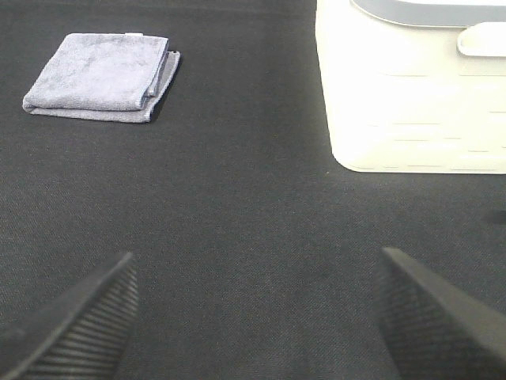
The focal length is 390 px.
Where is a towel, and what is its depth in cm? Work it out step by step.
Pixel: (100, 77)
Endpoints: (42, 70), (170, 81)
Apparent span = √((170 − 42)² + (81 − 70)²) = 128 px
Actual span ≈ 16.0 cm
Depth = focal length × actual span ÷ apparent span = 390 × 16.0 ÷ 128 = 48.8 cm
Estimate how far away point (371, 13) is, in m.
0.291
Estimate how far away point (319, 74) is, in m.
0.543
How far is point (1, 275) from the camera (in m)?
0.354
